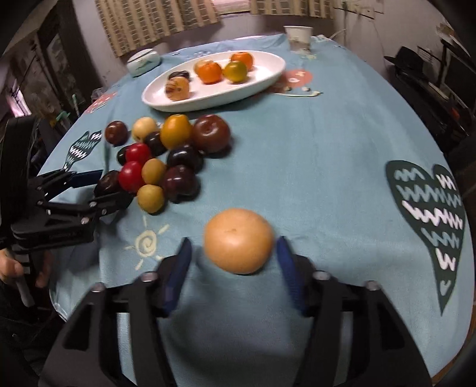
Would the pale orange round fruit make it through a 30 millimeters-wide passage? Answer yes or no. no
